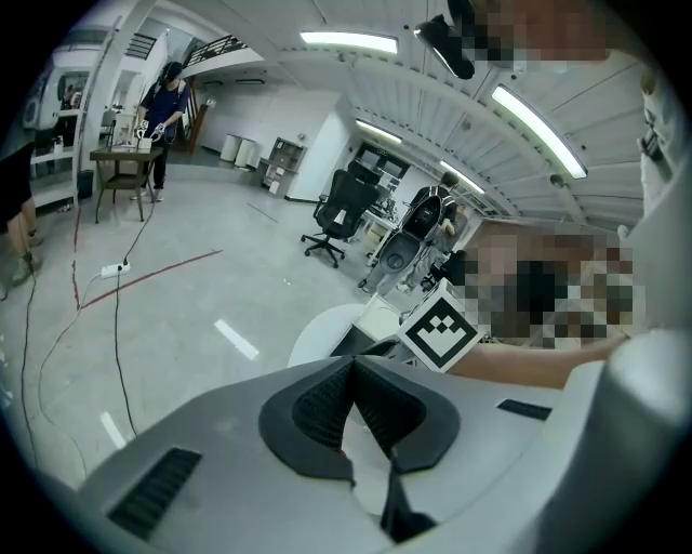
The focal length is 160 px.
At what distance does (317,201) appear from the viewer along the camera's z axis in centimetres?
433.3

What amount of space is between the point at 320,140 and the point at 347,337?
12.859ft

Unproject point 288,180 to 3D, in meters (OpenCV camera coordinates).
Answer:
(-1.283, -2.046, 3.028)

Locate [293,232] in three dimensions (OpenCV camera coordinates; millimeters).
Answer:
(-780, -635, 2182)

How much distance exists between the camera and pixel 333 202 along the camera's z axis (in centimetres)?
160.5

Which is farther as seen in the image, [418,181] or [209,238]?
[418,181]

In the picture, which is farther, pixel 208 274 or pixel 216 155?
pixel 216 155

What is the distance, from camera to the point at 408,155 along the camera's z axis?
11.719ft

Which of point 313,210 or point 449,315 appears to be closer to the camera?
point 449,315

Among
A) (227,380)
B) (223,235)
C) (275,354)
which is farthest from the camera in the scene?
(223,235)

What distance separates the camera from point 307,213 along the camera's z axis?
3.16 metres

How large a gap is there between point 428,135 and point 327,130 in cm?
209.9

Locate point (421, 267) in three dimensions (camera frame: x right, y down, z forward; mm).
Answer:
(1026, -137, 2223)

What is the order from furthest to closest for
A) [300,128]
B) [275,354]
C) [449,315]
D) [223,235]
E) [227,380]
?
[300,128], [223,235], [275,354], [227,380], [449,315]

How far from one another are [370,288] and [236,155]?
4.32 metres

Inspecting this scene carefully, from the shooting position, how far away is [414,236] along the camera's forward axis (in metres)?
1.51

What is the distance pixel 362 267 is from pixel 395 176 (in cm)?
337.8

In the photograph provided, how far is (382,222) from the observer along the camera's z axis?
2212mm

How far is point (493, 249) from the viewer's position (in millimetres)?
3012

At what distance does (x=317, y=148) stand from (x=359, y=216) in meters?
2.50

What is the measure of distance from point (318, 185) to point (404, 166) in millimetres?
2443

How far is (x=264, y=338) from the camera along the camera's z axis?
2.876 ft

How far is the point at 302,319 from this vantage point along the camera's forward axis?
1128 mm
